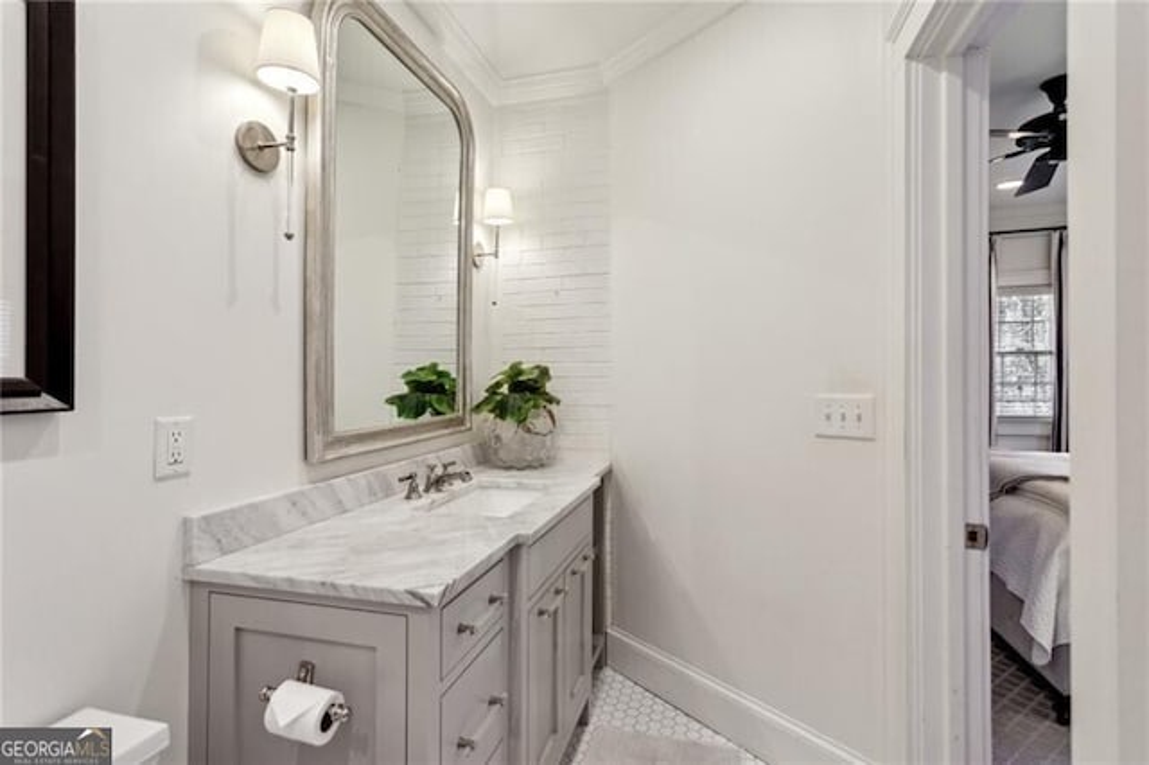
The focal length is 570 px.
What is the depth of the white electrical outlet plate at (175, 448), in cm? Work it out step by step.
Opposite edges: (173, 416), (172, 478)
Physical size ≈ 12.0 cm
Size in pixels = √((173 - 172)² + (478 - 416)²) = 62 px
Distance = focal length · physical size / size in pixels = 570 · 12.0 / 62 = 110.3 cm
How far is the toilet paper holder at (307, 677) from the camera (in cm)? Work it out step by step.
Opposite edges: (299, 661), (347, 721)
Physical size ≈ 14.1 cm
Size in pixels = √((347 - 299)² + (721 - 661)²) = 77 px
Distance = focal length · physical size / size in pixels = 570 · 14.1 / 77 = 104.4 cm
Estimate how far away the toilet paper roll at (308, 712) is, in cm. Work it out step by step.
Opposite edges: (268, 699), (345, 718)
Physical size ≈ 13.1 cm
Size in pixels = √((345 - 268)² + (718 - 699)²) = 79 px
Distance = focal length · physical size / size in pixels = 570 · 13.1 / 79 = 94.5 cm
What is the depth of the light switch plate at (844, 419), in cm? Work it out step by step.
Opposite edges: (813, 416), (875, 416)
Physical size ≈ 17.4 cm
Size in pixels = 875 - 813 = 62 px
Distance = focal length · physical size / size in pixels = 570 · 17.4 / 62 = 160.0 cm
